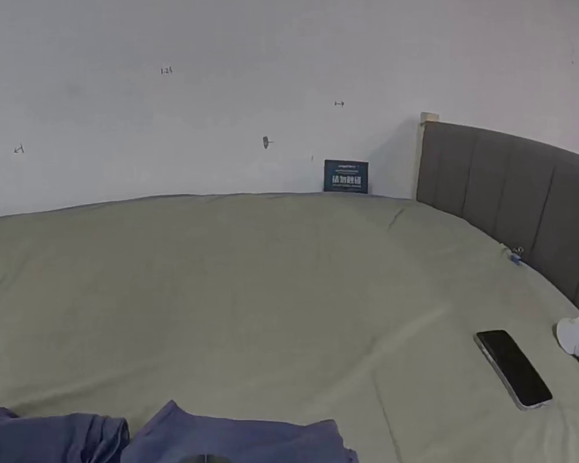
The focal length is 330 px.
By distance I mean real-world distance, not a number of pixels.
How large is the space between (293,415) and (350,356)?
11.8 centimetres

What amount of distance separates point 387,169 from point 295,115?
40.7cm

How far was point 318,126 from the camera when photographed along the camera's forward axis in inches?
47.68

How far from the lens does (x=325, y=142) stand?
4.052ft

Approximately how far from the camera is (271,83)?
1134 millimetres

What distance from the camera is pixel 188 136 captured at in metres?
1.140

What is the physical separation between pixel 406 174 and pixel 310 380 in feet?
3.747

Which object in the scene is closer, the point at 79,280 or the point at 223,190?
the point at 79,280

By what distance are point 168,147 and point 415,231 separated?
0.861 meters

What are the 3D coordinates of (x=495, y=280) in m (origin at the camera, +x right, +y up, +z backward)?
(0.419, -0.069, -0.593)

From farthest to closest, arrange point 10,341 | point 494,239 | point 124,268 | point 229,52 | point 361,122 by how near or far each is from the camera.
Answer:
point 361,122
point 229,52
point 494,239
point 124,268
point 10,341

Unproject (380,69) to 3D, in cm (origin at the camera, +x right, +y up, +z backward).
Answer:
(36.6, 62.0, -117.0)

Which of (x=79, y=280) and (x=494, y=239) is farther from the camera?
(x=494, y=239)

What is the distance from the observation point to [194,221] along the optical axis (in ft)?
2.736

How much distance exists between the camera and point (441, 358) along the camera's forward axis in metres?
0.390

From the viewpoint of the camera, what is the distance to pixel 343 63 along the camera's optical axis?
1.147m

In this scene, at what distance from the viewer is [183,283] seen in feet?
1.684

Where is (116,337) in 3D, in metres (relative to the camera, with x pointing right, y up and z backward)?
(-0.222, -0.132, -0.367)

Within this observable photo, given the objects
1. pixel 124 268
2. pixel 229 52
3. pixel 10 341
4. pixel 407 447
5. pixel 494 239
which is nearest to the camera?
pixel 407 447

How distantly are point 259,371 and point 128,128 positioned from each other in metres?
1.068

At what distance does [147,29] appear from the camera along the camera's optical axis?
98.7 cm

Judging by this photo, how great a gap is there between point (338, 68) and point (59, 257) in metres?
1.096

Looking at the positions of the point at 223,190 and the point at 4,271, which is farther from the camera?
the point at 223,190
